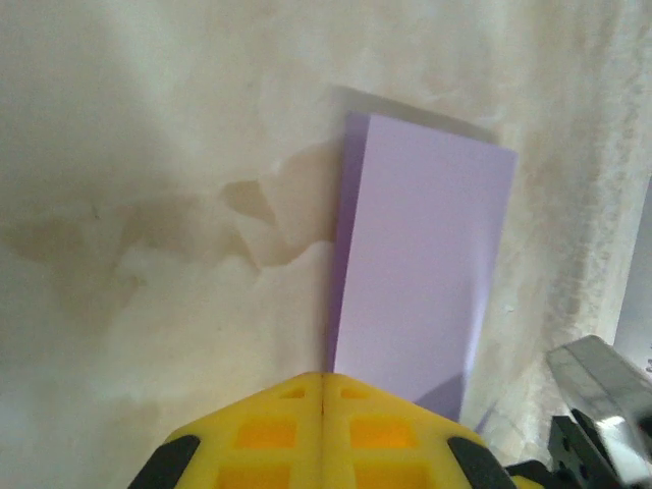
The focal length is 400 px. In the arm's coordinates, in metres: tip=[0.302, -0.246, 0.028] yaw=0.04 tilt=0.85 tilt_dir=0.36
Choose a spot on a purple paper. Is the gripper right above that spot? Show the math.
Purple paper: at (426, 191)
Spot straight below the gripper: (286, 374)
Error right in the image ≈ 0.050 m
Error up in the image ≈ 0.045 m
Image right, in the arm's axes = (cos(yaw), sin(yaw)) = (cos(0.04), sin(0.04)) = (0.999, 0.040)
Image up, in the arm's axes = (-sin(yaw), cos(yaw)) = (-0.040, 0.999)
Move = error right · image right + error up · image up = 0.050 · (0.999, 0.040) + 0.045 · (-0.040, 0.999) = (0.048, 0.047) m
Goal = tip + move = (0.302, -0.246) + (0.048, 0.047) = (0.350, -0.199) m
Distance to move = √(0.048² + 0.047²) = 0.067 m
Lined up (within 0.02 m)? 0.067 ≥ 0.02, so no
